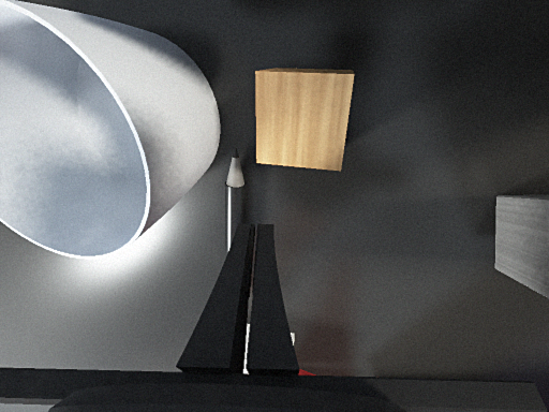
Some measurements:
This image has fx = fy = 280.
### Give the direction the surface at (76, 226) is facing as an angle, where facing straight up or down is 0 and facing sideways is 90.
89 degrees

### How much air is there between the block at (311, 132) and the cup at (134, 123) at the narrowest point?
0.9 inches

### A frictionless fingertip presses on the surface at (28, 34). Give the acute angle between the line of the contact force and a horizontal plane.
3 degrees

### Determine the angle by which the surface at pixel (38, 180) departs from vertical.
2 degrees

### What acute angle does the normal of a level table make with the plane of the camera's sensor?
59 degrees

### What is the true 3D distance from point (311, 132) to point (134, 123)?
2.1 inches

